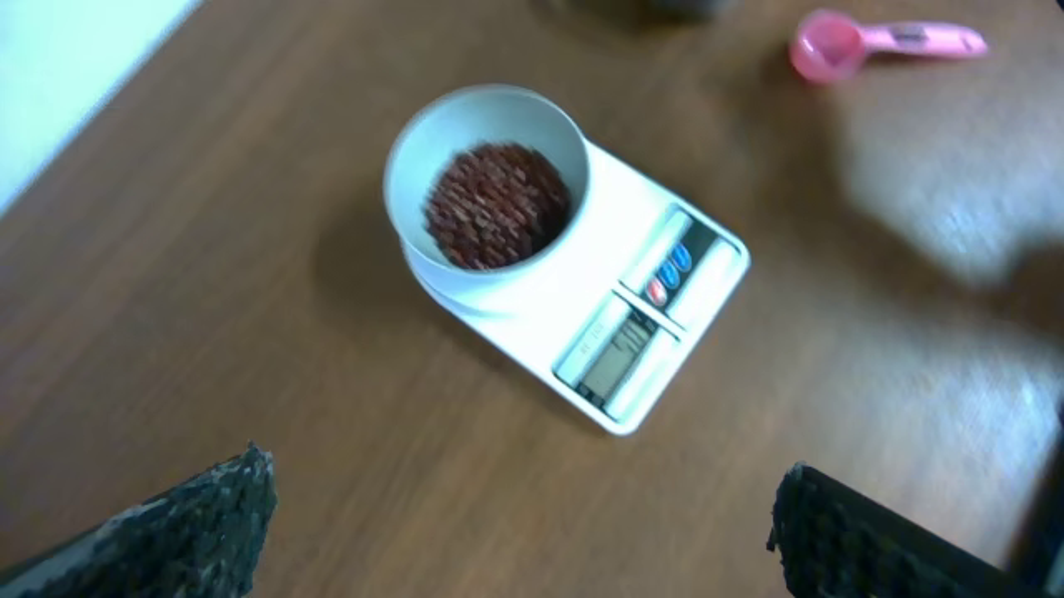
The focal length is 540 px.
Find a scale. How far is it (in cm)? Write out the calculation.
Position in the image: (600, 321)
Edge pixels: (509, 354), (641, 173)
Size in pixels = sqrt((641 - 509)**2 + (354 - 173)**2) = 224 px
Actual size ~ 15.4 cm
Distance from the camera = focal length * actual size / size in pixels = 540 * 15.4 / 224 = 37.1 cm
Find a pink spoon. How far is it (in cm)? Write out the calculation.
Position in the image: (833, 44)
Edge pixels: (792, 46), (988, 46)
Size in pixels = 988 - 792 = 196 px
Actual size ~ 15.0 cm
Distance from the camera = focal length * actual size / size in pixels = 540 * 15.0 / 196 = 41.3 cm
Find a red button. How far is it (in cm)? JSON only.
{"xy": [655, 289], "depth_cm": 35.3}
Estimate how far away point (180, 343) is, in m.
0.395
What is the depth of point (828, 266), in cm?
36.6
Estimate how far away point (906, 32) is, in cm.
38.9
